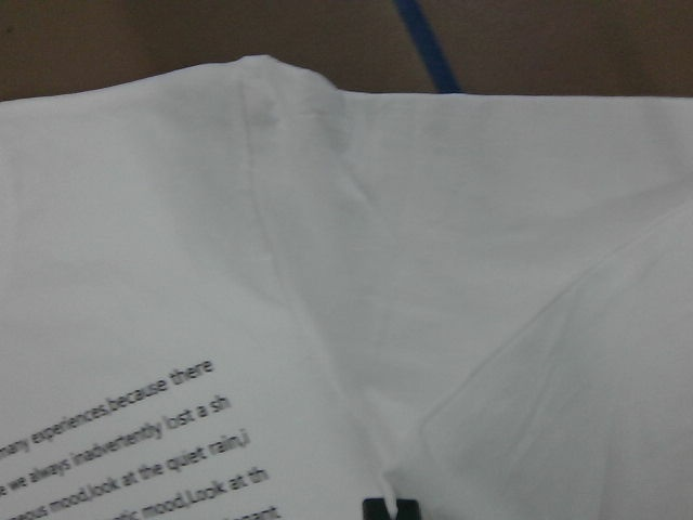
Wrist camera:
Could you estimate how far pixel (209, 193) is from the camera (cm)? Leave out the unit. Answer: 27.2
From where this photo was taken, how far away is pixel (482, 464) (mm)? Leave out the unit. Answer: 232
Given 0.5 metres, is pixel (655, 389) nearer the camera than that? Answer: Yes.
